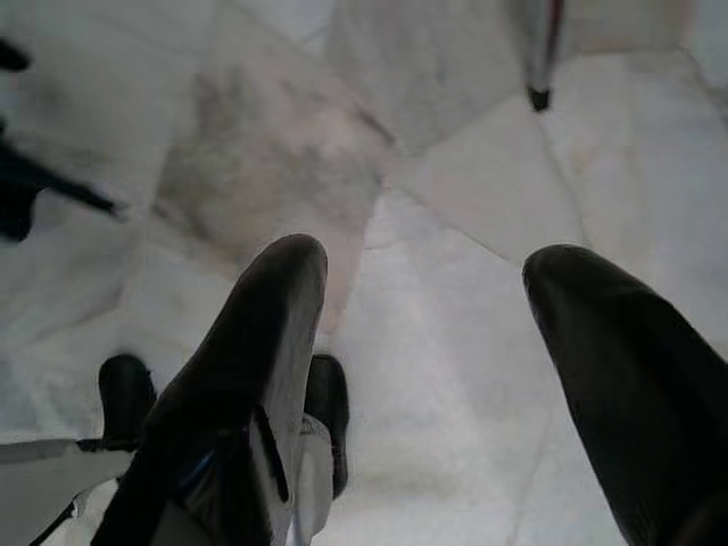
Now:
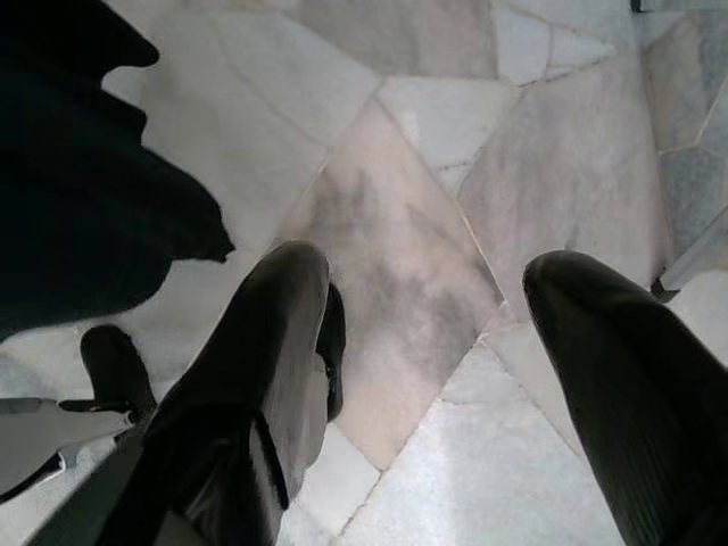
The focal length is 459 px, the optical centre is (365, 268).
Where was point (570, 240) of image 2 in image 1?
[440, 69]
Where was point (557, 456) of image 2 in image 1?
[490, 268]
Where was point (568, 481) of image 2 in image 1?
[506, 289]
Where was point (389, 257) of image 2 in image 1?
[280, 134]
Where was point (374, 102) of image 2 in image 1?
[225, 0]
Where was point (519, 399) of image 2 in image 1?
[437, 226]
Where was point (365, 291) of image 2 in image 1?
[267, 172]
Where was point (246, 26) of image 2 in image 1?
out of view
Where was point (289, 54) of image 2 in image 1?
out of view
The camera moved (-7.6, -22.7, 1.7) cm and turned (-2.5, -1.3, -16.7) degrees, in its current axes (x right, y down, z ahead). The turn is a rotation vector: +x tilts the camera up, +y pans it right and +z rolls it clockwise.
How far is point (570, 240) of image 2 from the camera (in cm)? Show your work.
Match in image 1: (440, 69)
Lens distortion: small
With the camera's turn undone = (440, 69) rotated by (2.5, 1.3, 16.7) degrees = (511, 76)
Shift in y = 76 - 240 = -164 px
Pixels from centre = 76 - 268 = -192 px
Depth = (focal length * move down - pixels from centre * move ahead) / shift = (459 * (-22.7) - (-192) * 1.7) / (-164) = (-10419.3 - (-326.4)) / (-164) = -10092.9 / (-164) = 61.5 cm
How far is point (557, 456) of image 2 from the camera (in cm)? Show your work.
Match in image 1: (490, 268)
Lens distortion: small
With the camera's turn undone = (490, 268) rotated by (2.5, 1.3, 16.7) degrees = (499, 286)
Shift in y = 286 - 456 = -170 px
Pixels from centre = 286 - 268 = 18 px
Depth = (focal length * move down - pixels from centre * move ahead) / shift = (459 * (-22.7) - 18 * 1.7) / (-170) = (-10419.3 - 30.6) / (-170) = -10449.9 / (-170) = 61.5 cm
